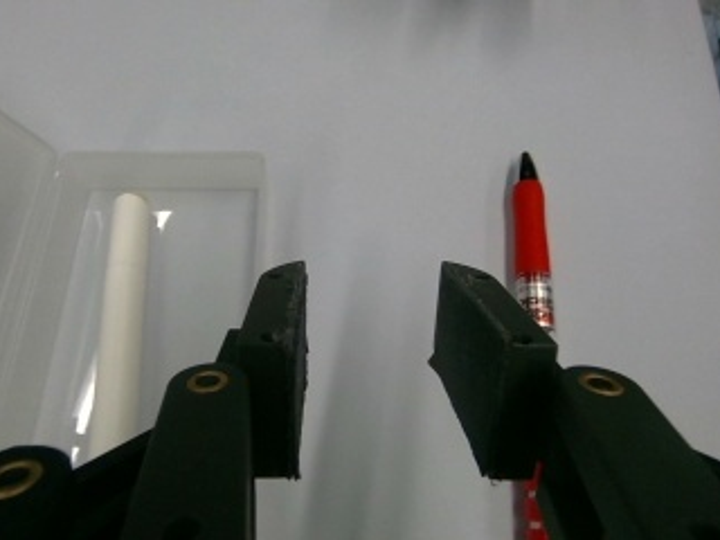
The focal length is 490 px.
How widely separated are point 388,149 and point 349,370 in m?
0.091

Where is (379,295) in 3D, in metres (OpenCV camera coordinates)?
(0.006, 0.009, 0.171)

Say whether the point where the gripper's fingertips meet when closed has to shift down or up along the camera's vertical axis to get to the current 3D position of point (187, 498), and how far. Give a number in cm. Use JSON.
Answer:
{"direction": "down", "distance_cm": 1.6}

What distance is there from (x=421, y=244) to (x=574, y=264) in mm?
56

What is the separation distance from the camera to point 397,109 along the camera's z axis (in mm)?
208

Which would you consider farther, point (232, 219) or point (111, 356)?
point (232, 219)

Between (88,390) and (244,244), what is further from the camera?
(244,244)

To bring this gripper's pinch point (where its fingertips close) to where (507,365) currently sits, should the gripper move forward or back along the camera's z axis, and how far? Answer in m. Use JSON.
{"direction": "back", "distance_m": 0.039}

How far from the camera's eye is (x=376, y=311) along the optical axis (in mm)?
169

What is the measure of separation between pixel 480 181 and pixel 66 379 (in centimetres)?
16.4

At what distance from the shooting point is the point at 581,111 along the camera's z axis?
21.3 cm

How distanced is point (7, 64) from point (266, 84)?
116 millimetres

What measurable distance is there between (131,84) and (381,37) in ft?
0.373

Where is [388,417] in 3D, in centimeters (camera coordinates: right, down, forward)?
(0.9, 4.6, 15.4)

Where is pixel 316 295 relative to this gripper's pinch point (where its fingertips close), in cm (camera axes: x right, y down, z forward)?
(-1.8, 0.1, 5.6)

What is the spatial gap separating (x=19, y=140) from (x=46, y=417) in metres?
0.091

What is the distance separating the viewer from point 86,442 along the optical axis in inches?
5.68

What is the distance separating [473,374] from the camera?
8.5 cm

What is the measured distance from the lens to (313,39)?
0.731 ft

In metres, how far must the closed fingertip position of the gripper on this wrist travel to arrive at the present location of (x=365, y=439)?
0.058

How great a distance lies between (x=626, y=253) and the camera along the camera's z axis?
18.5 centimetres

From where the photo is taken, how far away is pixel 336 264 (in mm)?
175

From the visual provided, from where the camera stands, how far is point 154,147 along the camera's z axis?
0.631 ft

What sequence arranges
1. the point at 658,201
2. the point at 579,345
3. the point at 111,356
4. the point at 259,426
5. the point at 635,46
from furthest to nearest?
the point at 635,46 > the point at 658,201 > the point at 579,345 > the point at 111,356 > the point at 259,426

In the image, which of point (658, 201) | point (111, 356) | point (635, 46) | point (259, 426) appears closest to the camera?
point (259, 426)

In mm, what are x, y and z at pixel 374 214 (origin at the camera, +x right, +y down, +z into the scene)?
(5, -21, 185)
